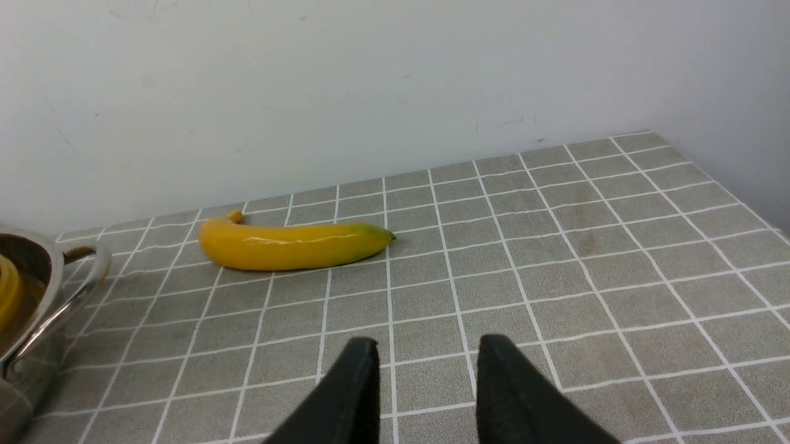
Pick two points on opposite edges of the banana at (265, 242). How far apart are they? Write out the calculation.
Physical size ≈ 15.9 cm
Opposite edges: (198, 237), (379, 253)
Size in the image = √((379 − 198)² + (253 − 237)²) = 182 px
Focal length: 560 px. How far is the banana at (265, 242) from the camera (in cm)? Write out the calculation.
Distance = focal length × physical size ÷ size in the image = 560 × 15.9 ÷ 182 = 48.9 cm
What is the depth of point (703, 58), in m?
0.54
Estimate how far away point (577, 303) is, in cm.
37.7
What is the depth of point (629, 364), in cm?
32.5
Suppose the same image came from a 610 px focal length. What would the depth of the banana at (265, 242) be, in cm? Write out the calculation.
Distance = focal length × physical size ÷ size in the image = 610 × 15.9 ÷ 182 = 53.3 cm
